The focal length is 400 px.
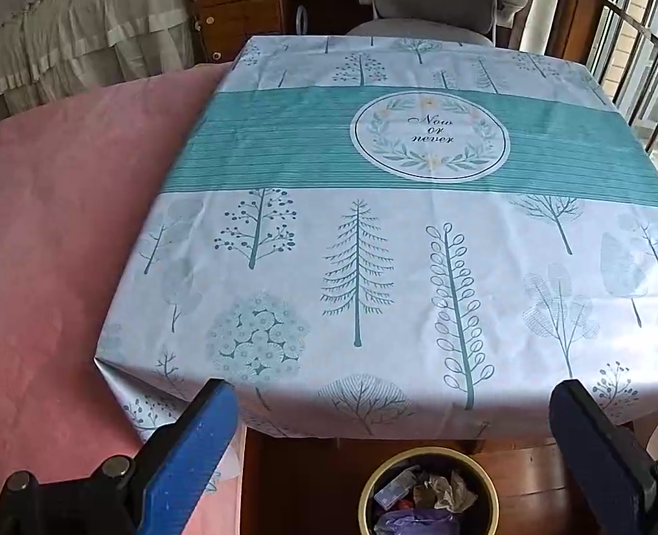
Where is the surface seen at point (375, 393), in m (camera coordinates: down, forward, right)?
(0.096, 0.293, 0.034)

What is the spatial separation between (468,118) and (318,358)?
0.38m

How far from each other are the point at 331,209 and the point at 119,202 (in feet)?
1.53

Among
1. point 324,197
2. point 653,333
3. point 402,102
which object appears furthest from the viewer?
point 402,102

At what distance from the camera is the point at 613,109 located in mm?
509

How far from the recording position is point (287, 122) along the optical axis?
1.663 ft

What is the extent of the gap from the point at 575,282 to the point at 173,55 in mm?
1647

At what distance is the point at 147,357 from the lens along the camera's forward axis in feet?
1.07

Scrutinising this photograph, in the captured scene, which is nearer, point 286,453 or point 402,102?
point 402,102

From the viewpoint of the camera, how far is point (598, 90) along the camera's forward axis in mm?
549

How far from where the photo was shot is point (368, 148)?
1.505 ft

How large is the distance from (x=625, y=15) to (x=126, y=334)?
1.33 metres

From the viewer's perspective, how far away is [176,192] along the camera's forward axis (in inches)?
17.56

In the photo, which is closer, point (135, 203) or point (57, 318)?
point (57, 318)

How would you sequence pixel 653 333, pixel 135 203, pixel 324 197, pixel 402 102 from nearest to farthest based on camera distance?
pixel 653 333
pixel 324 197
pixel 402 102
pixel 135 203

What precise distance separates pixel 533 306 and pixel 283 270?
22.8 cm

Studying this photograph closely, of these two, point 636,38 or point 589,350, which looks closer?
point 589,350

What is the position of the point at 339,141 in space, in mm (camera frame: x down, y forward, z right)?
(-154, 473, 10)

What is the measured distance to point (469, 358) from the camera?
298 mm

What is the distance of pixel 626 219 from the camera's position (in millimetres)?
366

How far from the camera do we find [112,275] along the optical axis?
56.1cm

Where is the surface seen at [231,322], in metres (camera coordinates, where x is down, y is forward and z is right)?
(0.047, 0.339, -0.085)

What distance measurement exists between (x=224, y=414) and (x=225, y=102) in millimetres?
549
